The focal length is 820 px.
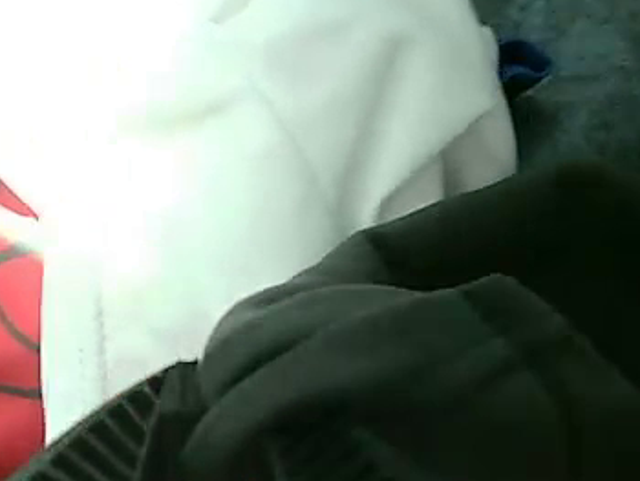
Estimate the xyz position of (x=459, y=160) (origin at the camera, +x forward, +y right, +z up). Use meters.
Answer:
(0.217, 0.036, 0.021)

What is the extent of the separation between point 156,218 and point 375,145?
58 millimetres

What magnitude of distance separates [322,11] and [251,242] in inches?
2.45

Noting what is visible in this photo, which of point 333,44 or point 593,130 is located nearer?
point 333,44

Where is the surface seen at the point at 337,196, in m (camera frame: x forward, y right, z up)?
(0.203, 0.004, 0.011)

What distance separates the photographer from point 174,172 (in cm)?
20.8

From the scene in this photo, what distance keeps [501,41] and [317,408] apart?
0.585 feet

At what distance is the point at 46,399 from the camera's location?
0.216 meters

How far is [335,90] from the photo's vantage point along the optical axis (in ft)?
0.678

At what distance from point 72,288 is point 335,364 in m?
0.120

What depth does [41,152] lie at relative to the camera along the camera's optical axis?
230 mm

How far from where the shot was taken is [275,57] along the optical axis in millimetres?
209

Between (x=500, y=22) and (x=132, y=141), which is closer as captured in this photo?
(x=132, y=141)

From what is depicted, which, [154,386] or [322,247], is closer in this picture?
[154,386]

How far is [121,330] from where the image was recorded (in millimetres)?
208

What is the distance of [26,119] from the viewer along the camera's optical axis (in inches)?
9.32

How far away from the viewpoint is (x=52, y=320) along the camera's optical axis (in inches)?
8.53

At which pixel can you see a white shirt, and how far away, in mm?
[282, 81], 207 mm
